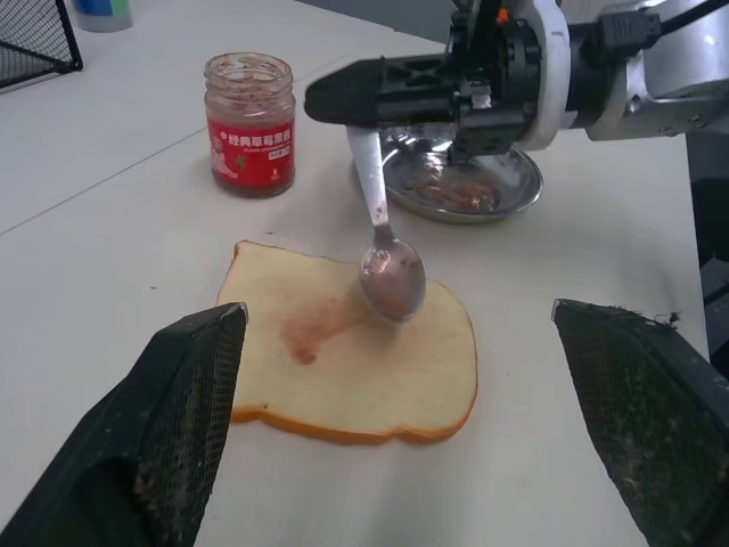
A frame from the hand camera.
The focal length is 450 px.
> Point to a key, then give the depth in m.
not visible
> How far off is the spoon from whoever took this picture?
0.198 m
